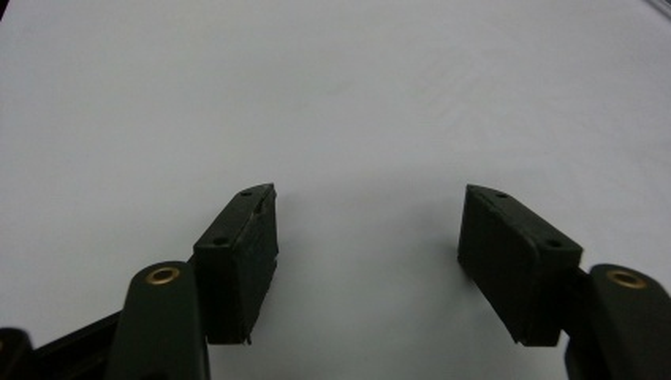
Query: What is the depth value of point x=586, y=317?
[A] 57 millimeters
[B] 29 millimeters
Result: A
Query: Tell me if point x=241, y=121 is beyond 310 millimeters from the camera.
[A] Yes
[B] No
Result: B
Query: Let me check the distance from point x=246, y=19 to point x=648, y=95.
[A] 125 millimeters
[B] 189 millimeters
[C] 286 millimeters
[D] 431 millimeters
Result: B
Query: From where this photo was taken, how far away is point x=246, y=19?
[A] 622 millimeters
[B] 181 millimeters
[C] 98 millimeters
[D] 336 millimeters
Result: B
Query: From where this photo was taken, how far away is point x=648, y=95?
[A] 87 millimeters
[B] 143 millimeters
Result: B
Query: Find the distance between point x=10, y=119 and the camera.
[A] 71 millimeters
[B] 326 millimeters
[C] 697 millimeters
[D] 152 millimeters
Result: D
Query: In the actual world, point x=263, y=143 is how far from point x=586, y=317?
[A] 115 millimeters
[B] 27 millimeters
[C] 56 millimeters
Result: A
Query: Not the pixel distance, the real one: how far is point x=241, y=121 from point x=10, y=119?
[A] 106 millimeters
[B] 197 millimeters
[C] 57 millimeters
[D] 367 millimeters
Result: A
